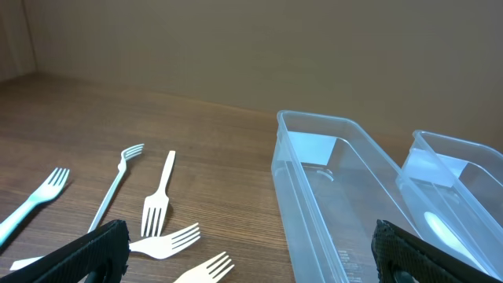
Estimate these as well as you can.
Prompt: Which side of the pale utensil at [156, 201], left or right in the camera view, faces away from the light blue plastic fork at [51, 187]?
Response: Right

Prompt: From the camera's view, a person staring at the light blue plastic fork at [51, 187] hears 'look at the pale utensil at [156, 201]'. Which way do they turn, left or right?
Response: Right

